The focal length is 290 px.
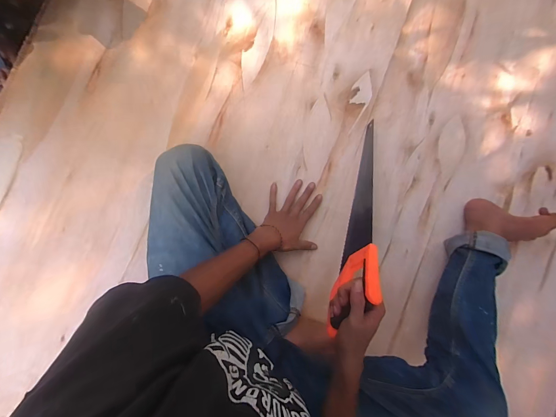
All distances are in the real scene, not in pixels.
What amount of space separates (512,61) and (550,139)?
0.226m

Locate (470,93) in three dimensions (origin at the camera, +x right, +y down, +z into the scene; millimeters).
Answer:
(492, -293, 743)

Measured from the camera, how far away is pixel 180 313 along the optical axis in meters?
0.351

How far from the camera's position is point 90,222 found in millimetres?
587

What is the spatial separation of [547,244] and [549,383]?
33.5 cm

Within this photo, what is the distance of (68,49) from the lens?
0.583m

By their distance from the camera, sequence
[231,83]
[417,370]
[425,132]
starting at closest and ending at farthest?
[417,370] → [231,83] → [425,132]

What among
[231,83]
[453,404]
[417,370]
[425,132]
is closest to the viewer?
[453,404]

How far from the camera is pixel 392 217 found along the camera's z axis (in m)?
0.689

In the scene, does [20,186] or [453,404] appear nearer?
[453,404]

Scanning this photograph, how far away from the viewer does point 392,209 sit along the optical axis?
0.690 meters

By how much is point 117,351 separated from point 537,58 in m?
1.100

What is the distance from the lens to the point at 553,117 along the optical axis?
76.3cm

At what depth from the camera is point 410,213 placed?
694 millimetres

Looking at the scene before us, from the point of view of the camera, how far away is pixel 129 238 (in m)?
0.603

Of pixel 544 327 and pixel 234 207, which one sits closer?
pixel 234 207

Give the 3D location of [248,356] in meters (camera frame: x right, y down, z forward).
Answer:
(-0.042, 0.211, 0.415)

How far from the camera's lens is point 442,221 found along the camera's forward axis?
70.0 centimetres

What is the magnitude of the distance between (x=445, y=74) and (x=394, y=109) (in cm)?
18.5

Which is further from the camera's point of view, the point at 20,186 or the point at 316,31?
the point at 316,31

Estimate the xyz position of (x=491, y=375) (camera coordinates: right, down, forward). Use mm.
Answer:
(359, 280, 490)

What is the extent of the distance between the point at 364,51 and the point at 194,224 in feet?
1.844

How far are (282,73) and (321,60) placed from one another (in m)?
0.099
